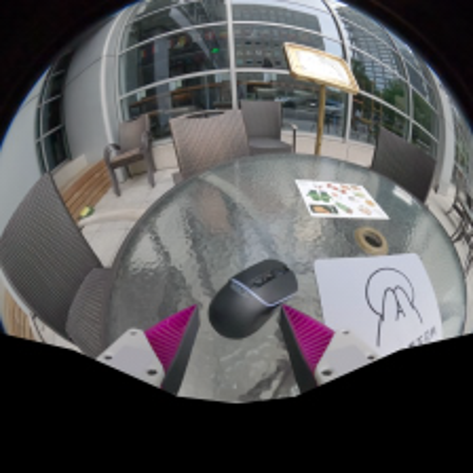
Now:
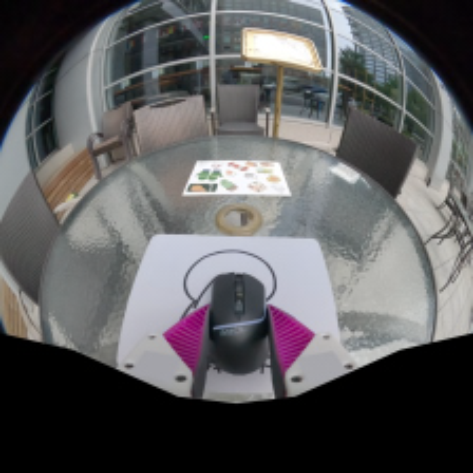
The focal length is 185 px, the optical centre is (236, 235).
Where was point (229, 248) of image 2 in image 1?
[381, 266]
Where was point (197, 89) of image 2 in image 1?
[217, 104]
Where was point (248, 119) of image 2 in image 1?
[272, 135]
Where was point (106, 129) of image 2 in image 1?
[124, 141]
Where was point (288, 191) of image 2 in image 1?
[385, 214]
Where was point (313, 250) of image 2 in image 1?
[417, 261]
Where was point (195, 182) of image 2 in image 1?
[313, 203]
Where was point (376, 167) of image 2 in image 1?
[405, 184]
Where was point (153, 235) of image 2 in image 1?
[311, 260]
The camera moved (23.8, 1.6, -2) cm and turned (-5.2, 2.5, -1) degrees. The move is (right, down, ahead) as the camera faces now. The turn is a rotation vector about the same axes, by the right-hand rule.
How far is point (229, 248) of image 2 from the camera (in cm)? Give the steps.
Same point in image 1: (381, 266)
Lens distortion: too large to triangulate
Estimated depth ≈ 26.5 cm
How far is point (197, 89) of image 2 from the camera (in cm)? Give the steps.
Same point in image 1: (217, 104)
Lens distortion: too large to triangulate
Estimated depth ≈ 201.3 cm
